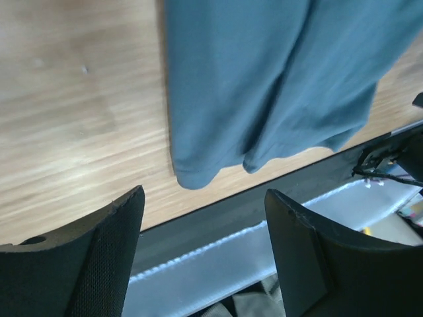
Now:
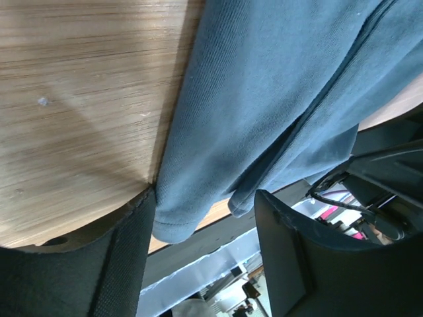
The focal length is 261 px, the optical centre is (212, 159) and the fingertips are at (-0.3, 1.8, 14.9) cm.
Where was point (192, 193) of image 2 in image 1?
[200, 145]
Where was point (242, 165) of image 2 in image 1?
[237, 120]
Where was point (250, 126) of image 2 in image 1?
[234, 86]
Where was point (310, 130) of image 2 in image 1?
[291, 87]
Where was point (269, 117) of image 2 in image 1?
[248, 76]
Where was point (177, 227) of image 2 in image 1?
[193, 174]
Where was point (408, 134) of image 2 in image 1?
out of view
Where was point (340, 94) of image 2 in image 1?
[307, 51]
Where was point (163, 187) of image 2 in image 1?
[174, 138]
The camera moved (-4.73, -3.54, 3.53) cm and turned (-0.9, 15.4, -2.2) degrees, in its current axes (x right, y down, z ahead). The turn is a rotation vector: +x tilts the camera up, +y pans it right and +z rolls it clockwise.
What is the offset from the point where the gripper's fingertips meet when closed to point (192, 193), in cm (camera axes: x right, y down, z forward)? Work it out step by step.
Match in image 1: (200, 145)
Lens distortion: small
With the camera's turn undone = (200, 145) rotated by (0.9, -15.4, 2.2) degrees = (128, 138)
Disparity in x = 128 − 192 = -64 px
Pixels from centre = 128 − 212 = -84 px
Depth = (focal length × move right − pixels from centre × move ahead) / disparity = (261 × (-4.73) − (-84) × 3.53) / (-64) = (-1234.53 − (-296.52)) / (-64) = -938.01 / (-64) = 14.7 cm
Right of the camera = (x − centre x) × depth / focal length = (192 − 212) × 14.7 / 261 = -1.1 cm
Down from the camera = (y − centre y) × depth / focal length = (193 − 159) × 14.7 / 261 = 1.9 cm
Offset = (right, down, depth) − fingertips = (-1.1, 1.9, 14.7) − (-0.3, 1.8, 14.9) = (-0.8, 0.1, -0.2) cm
If I closed now, would that point be between the fingertips? yes
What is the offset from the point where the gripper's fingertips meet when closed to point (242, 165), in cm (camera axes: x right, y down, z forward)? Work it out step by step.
Match in image 1: (237, 120)
Lens distortion: small
With the camera's turn undone = (237, 120) rotated by (0.9, -15.4, 2.2) degrees = (168, 115)
Disparity in x = 168 − 242 = -74 px
Pixels from centre = 168 − 212 = -44 px
Depth = (focal length × move right − pixels from centre × move ahead) / disparity = (261 × (-4.73) − (-44) × 3.53) / (-74) = (-1234.53 − (-155.32)) / (-74) = -1079.21 / (-74) = 14.6 cm
Right of the camera = (x − centre x) × depth / focal length = (242 − 212) × 14.6 / 261 = 1.7 cm
Down from the camera = (y − centre y) × depth / focal length = (165 − 159) × 14.6 / 261 = 0.3 cm
Offset = (right, down, depth) − fingertips = (1.7, 0.3, 14.6) − (-0.3, 1.8, 14.9) = (2.0, -1.5, -0.3) cm
If I closed now, would that point be between the fingertips? maybe
